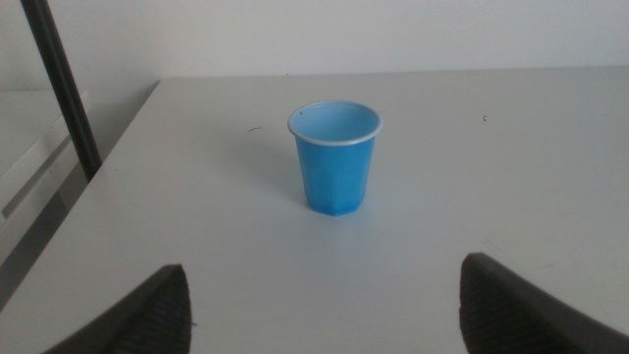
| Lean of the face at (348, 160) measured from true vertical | 9 degrees |
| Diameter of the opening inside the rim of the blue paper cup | 65 mm |
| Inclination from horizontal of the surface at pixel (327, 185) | 78 degrees |
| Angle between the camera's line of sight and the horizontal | 34 degrees |
